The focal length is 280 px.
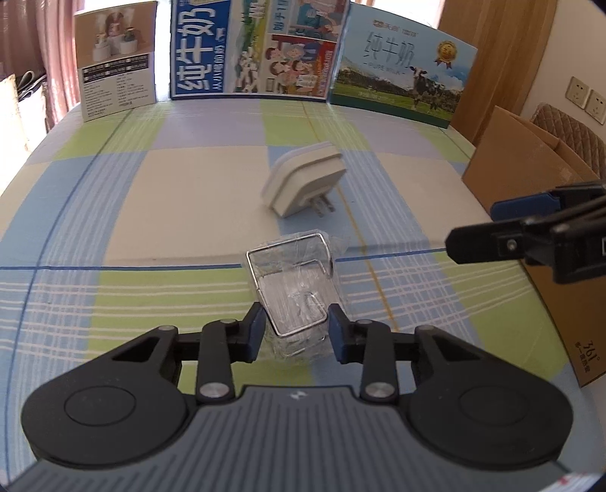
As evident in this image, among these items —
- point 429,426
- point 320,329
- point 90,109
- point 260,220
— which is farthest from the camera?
point 90,109

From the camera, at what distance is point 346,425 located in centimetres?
4.8

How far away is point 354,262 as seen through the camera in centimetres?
22.4

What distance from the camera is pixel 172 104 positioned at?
0.39 m

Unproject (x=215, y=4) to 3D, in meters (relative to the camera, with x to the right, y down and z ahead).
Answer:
(-0.122, -0.349, 0.296)

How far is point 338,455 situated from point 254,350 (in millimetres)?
64

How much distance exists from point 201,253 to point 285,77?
35.8cm

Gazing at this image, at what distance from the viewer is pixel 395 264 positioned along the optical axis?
0.23 m

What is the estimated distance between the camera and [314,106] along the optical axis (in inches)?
17.72

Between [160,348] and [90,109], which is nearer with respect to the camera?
[160,348]

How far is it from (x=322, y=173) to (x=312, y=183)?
12 mm

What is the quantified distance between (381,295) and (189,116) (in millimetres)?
348

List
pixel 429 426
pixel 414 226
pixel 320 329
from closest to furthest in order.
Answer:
pixel 429 426 → pixel 320 329 → pixel 414 226

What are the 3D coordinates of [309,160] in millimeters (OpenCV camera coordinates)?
(9, -61, 209)

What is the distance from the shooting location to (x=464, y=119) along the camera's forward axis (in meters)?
0.69

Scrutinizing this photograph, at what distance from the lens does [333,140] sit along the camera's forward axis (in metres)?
0.36

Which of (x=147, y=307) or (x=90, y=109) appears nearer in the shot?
(x=147, y=307)

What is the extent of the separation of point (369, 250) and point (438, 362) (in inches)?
6.79

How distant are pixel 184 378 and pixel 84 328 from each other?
0.271 ft

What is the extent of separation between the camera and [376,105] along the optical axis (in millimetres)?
477

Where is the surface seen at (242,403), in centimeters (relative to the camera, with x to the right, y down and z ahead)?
(-1.2, 3.6, 5.5)

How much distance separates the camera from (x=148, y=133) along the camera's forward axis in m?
0.32
